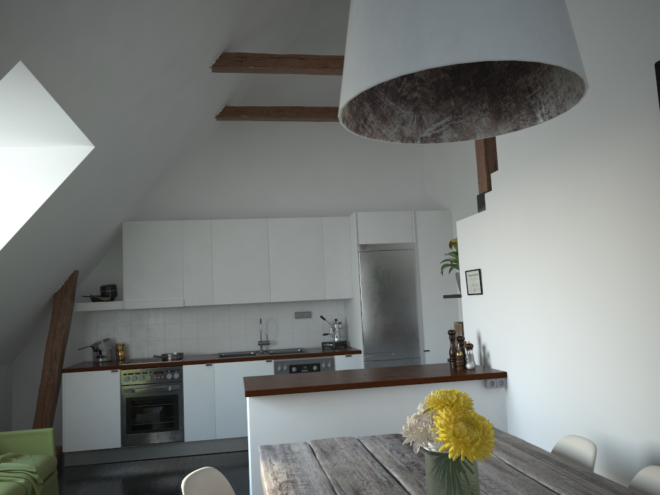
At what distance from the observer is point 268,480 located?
2.08 metres

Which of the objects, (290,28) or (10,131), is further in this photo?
(290,28)

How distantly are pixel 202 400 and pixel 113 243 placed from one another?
6.56 feet

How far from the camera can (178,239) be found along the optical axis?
6008mm

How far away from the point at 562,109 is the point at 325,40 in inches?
225

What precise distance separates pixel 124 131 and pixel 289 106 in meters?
2.89

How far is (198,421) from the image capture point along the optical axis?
558 centimetres

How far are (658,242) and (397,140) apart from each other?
123 cm

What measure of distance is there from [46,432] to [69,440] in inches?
53.4

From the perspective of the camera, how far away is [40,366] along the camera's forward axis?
608cm

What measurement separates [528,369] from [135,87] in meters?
3.15

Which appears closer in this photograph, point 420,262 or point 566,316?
point 566,316

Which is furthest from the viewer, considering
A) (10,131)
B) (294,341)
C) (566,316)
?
(294,341)

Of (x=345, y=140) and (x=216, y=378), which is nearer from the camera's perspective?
(x=216, y=378)

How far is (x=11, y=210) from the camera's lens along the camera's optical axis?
3.88 m

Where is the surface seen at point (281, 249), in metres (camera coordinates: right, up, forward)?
(-0.52, -0.02, 6.18)

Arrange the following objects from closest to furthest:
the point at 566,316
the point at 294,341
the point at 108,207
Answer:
the point at 566,316 < the point at 108,207 < the point at 294,341

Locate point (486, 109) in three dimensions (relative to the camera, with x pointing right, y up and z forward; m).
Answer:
(0.53, 0.47, 1.95)

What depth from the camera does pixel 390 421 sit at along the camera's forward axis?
359 cm

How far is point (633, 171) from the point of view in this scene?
248 centimetres

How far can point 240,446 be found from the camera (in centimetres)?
567

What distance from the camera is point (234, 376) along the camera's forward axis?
5.68m

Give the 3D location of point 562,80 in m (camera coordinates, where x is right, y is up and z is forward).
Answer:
(0.69, 0.50, 1.70)
